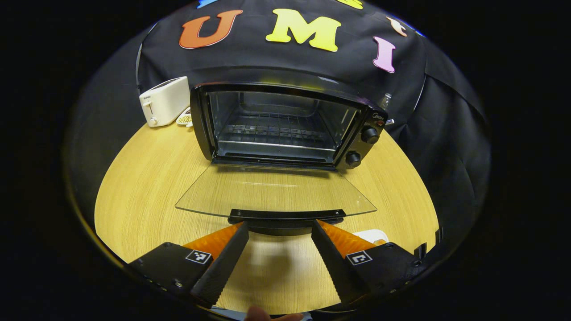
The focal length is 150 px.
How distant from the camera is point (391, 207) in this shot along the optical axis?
0.817 ft

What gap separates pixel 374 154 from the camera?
381mm

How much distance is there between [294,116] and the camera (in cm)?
39.6

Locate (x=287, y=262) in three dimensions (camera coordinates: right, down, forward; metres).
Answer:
(0.005, 0.167, 0.166)

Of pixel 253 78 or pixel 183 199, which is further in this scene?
pixel 183 199

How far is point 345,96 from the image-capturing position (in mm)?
176

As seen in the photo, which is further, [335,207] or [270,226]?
[335,207]

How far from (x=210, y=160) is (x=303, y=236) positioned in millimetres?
238

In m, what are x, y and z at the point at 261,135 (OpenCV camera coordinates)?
(-0.051, -0.073, 0.306)

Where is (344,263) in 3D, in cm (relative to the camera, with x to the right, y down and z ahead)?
(3.9, 7.2, 6.4)

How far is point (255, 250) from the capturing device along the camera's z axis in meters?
0.175

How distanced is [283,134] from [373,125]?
0.641 feet

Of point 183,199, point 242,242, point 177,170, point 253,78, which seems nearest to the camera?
point 242,242

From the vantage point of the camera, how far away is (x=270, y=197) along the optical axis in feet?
0.806

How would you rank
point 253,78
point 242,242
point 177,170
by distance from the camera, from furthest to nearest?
point 177,170
point 253,78
point 242,242

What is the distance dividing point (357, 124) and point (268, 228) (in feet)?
0.715

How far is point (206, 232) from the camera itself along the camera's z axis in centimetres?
18.0

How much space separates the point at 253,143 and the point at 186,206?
0.588 feet

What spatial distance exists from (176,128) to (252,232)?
418 mm

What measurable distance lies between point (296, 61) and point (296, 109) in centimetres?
32.6

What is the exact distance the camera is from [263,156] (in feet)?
0.897

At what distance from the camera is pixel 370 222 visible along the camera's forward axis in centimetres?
22.3
